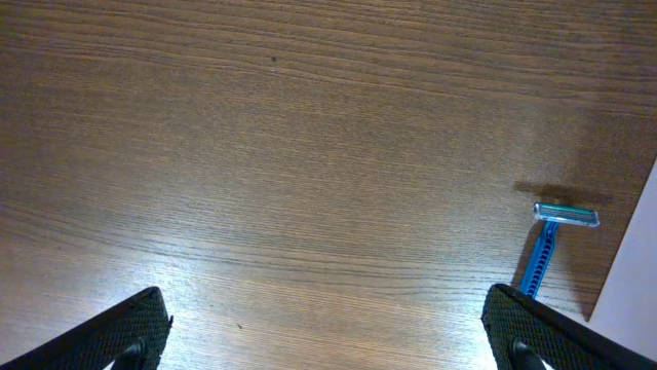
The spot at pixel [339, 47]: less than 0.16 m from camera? No.
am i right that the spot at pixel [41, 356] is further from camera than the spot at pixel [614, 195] No.
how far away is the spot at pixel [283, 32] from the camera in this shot ~0.23 m.
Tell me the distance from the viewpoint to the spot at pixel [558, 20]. ~0.21 m.
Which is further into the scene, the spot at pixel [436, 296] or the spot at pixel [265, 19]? The spot at pixel [436, 296].
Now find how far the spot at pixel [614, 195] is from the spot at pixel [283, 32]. ~0.27 m.
